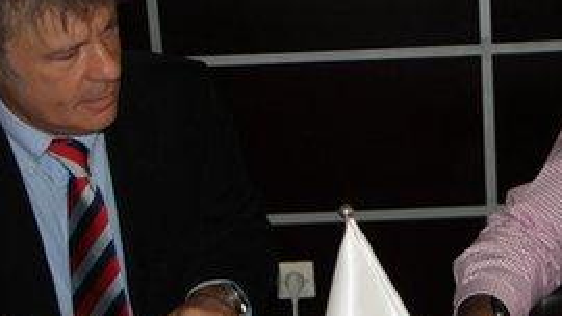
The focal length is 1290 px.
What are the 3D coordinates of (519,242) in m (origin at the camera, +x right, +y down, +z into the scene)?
(0.36, 0.13, 1.95)

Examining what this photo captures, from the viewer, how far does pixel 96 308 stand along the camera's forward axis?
2.10 metres

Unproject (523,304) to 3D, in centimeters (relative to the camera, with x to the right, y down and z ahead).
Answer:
(35, 21, 186)

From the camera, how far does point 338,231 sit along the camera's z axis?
343 centimetres

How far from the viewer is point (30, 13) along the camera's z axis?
1.88 metres

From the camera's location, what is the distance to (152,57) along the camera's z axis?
227 cm

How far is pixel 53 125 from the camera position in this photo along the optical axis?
2.00m

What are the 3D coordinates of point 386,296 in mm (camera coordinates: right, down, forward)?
(110, 145, 1351)

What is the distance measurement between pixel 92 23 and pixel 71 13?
0.12ft

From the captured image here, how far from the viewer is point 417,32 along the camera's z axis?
325 centimetres

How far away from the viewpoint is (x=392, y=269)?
11.3ft

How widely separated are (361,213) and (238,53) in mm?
527

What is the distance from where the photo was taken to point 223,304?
1.88 meters

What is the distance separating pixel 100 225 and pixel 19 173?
154 millimetres

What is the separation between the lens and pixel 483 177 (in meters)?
3.33

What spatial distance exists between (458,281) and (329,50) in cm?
148

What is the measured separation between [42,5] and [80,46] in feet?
0.26
